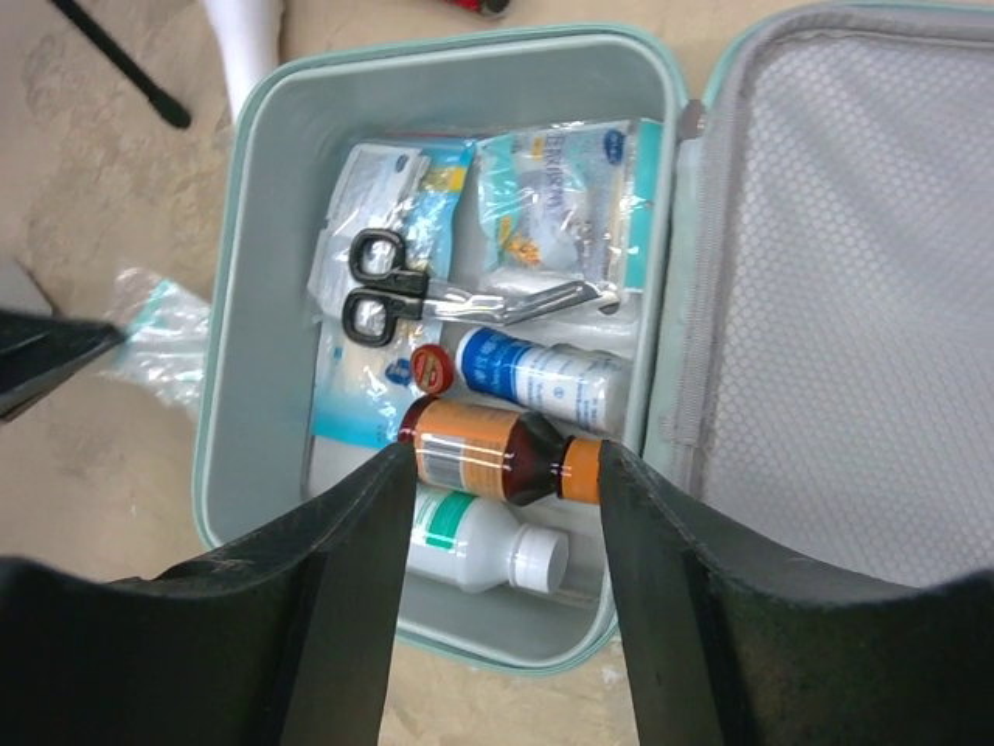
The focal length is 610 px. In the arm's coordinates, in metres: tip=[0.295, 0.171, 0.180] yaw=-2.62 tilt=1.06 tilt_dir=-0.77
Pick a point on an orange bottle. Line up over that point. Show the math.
Orange bottle: at (488, 451)
Where the gripper would land: (656, 457)
Offset right in the image ≈ -0.063 m
Offset up in the image ≈ 0.003 m
Image right, in the arm's axes = (cos(yaw), sin(yaw)) = (cos(-2.62), sin(-2.62)) = (-0.867, -0.498)
Image up, in the arm's axes = (-sin(yaw), cos(yaw)) = (0.498, -0.867)
Move = offset right × image right + offset up × image up = -0.063 × (-0.867, -0.498) + 0.003 × (0.498, -0.867) = (0.056, 0.029) m
Goal = tip + move = (0.295, 0.171) + (0.056, 0.029) = (0.351, 0.200) m
Distance to move = √(0.056² + 0.029²) = 0.063 m
Lined up to begin with (within 0.02 m)? 0.063 ≥ 0.02, so no
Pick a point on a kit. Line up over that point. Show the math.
Kit: at (813, 350)
Where the gripper would land: (656, 457)
Offset right in the image ≈ 0.071 m
Offset up in the image ≈ 0.034 m
Image right, in the arm's axes = (cos(yaw), sin(yaw)) = (cos(-2.62), sin(-2.62)) = (-0.867, -0.498)
Image up, in the arm's axes = (-sin(yaw), cos(yaw)) = (0.498, -0.867)
Move = offset right × image right + offset up × image up = 0.071 × (-0.867, -0.498) + 0.034 × (0.498, -0.867) = (-0.045, -0.065) m
Goal = tip + move = (0.295, 0.171) + (-0.045, -0.065) = (0.250, 0.106) m
Distance to move = √((-0.045)² + (-0.065)²) = 0.079 m
Lined up to begin with (within 0.02 m)? 0.079 ≥ 0.02, so no
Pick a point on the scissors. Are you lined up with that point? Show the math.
Scissors: at (395, 294)
Where the gripper would land: (656, 457)
Offset right in the image ≈ -0.121 m
Offset up in the image ≈ 0.083 m
Image right, in the arm's axes = (cos(yaw), sin(yaw)) = (cos(-2.62), sin(-2.62)) = (-0.867, -0.498)
Image up, in the arm's axes = (-sin(yaw), cos(yaw)) = (0.498, -0.867)
Move = offset right × image right + offset up × image up = -0.121 × (-0.867, -0.498) + 0.083 × (0.498, -0.867) = (0.146, -0.012) m
Goal = tip + move = (0.295, 0.171) + (0.146, -0.012) = (0.441, 0.159) m
Distance to move = √(0.146² + (-0.012)²) = 0.146 m
Lined up (within 0.02 m)? 0.146 ≥ 0.02, so no
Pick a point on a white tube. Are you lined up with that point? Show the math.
White tube: at (257, 53)
Where the gripper would land: (656, 457)
Offset right in the image ≈ -0.235 m
Offset up in the image ≈ 0.254 m
Image right, in the arm's axes = (cos(yaw), sin(yaw)) = (cos(-2.62), sin(-2.62)) = (-0.867, -0.498)
Image up, in the arm's axes = (-sin(yaw), cos(yaw)) = (0.498, -0.867)
Move = offset right × image right + offset up × image up = -0.235 × (-0.867, -0.498) + 0.254 × (0.498, -0.867) = (0.330, -0.103) m
Goal = tip + move = (0.295, 0.171) + (0.330, -0.103) = (0.625, 0.068) m
Distance to move = √(0.330² + (-0.103)²) = 0.346 m
Lined up (within 0.02 m)? 0.346 ≥ 0.02, so no
